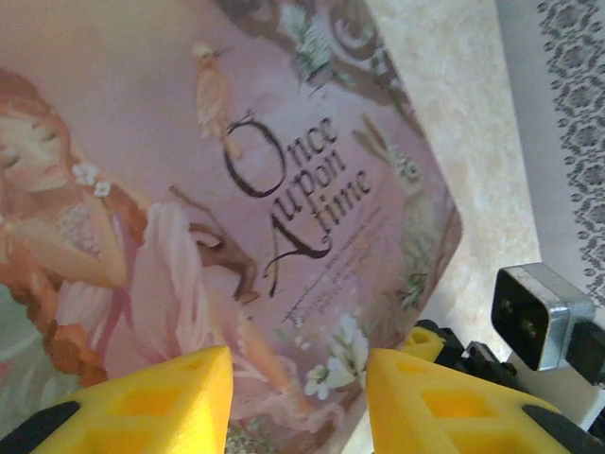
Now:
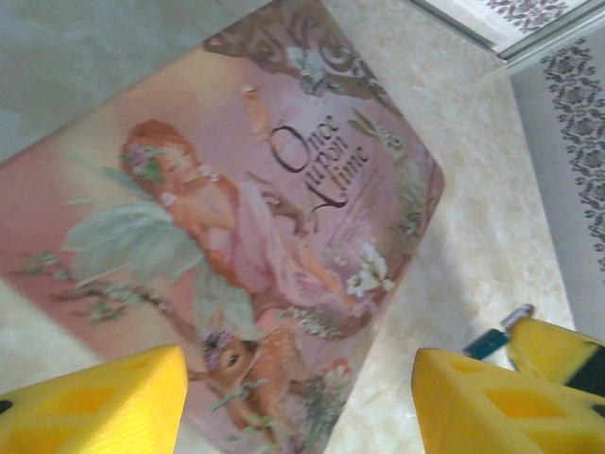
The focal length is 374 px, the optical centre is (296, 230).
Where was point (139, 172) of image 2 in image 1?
out of view
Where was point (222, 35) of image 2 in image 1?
out of view
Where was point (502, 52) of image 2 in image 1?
out of view
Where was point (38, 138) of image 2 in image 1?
out of view
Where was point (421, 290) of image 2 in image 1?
hidden
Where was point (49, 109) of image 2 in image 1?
out of view
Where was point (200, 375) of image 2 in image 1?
out of view
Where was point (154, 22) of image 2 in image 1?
out of view
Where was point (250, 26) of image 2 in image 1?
out of view
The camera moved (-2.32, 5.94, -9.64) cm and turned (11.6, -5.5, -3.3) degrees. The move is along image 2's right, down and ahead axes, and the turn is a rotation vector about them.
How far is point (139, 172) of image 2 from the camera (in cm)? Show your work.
Same point in image 1: out of view, so can't triangulate
Depth ≈ 15.2 cm
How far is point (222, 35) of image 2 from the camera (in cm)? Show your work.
Same point in image 1: out of view, so can't triangulate
Depth ≈ 19.5 cm
